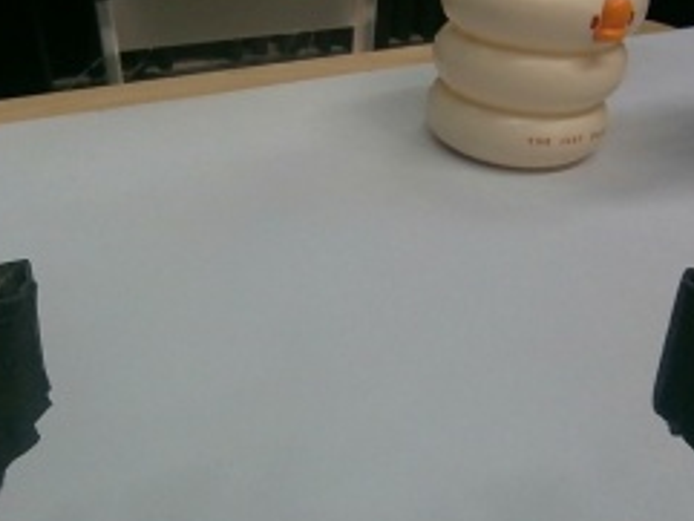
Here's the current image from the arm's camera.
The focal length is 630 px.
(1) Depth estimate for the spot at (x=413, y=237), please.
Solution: Around 12 inches
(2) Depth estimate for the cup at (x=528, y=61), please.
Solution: Around 13 inches
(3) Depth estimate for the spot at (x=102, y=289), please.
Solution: Around 10 inches
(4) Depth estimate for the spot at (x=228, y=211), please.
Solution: Around 12 inches
